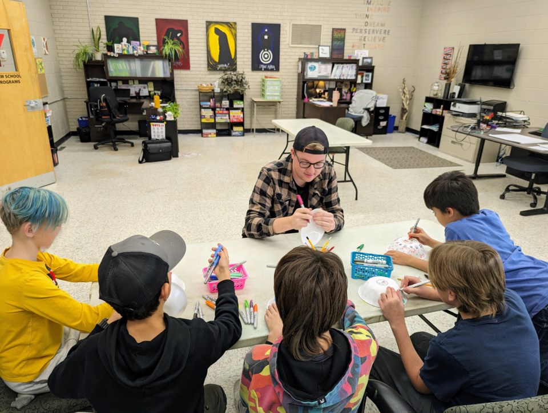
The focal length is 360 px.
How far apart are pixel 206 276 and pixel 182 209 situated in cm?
282

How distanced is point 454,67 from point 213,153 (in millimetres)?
5021

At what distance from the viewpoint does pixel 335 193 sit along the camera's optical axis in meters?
2.13

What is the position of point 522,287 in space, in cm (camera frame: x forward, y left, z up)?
(147, -101, -33)

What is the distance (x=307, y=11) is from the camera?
25.4 ft

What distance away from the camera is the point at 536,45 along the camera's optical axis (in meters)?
5.60

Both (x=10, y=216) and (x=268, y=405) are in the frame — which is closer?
(x=268, y=405)

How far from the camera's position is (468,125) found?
5.40 metres

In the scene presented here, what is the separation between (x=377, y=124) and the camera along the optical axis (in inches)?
329

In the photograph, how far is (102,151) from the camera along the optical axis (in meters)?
6.53

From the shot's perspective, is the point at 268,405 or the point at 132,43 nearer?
the point at 268,405

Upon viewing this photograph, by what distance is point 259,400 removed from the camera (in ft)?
3.12

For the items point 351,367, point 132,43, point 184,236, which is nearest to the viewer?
point 351,367

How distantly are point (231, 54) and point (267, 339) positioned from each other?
749 cm

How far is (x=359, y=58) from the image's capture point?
812cm

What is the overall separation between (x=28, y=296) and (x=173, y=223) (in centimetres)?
263

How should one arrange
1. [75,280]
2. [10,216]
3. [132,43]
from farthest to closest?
[132,43], [75,280], [10,216]

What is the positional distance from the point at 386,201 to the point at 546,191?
2347 millimetres

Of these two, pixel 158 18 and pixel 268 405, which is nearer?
pixel 268 405

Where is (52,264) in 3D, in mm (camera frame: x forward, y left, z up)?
(1451, 892, -234)

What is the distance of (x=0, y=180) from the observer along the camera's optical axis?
409cm

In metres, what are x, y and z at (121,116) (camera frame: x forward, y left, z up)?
(6.62, 2.79, 1.66)

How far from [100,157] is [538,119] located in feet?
23.4
